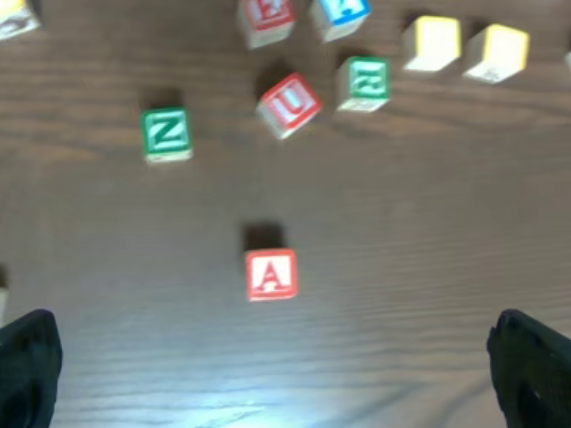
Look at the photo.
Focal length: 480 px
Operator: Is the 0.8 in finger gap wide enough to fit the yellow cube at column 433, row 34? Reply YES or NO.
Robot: NO
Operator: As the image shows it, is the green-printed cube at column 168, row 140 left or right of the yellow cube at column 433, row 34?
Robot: left
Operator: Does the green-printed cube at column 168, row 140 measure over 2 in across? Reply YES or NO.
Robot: NO
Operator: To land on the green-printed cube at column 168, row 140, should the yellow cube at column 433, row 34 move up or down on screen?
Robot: down
